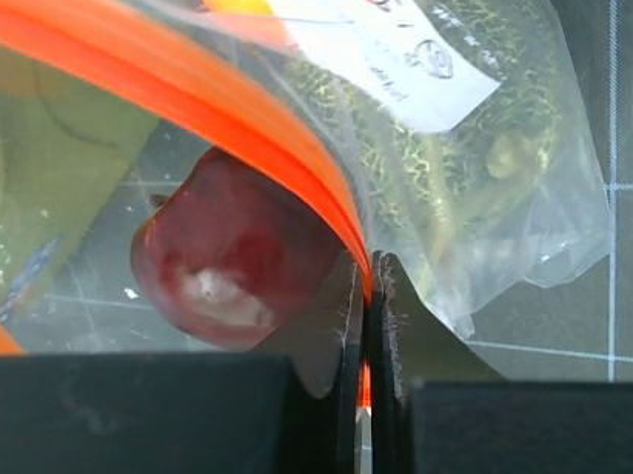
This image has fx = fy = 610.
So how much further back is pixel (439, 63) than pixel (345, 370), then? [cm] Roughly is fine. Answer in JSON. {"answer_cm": 13}
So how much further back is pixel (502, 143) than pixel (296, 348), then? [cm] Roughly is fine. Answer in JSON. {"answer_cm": 15}
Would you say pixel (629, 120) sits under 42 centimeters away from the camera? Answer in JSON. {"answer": true}
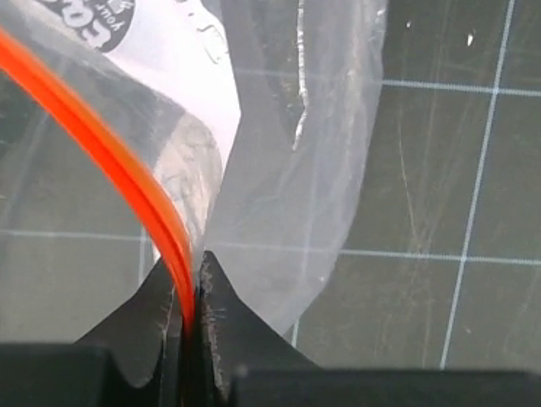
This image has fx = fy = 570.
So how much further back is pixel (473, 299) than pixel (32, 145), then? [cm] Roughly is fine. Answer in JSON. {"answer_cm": 7}
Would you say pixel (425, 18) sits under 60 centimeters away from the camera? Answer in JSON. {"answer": true}
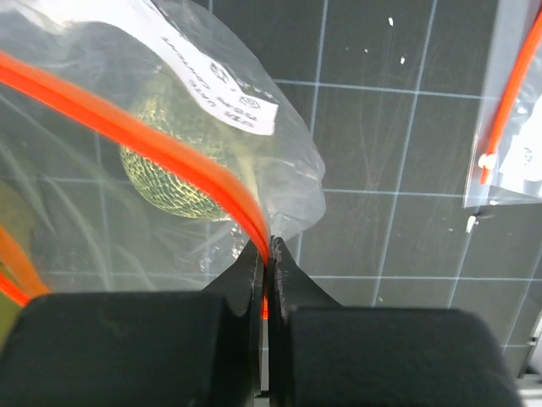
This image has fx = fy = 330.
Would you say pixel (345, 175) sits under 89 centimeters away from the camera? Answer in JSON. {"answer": true}
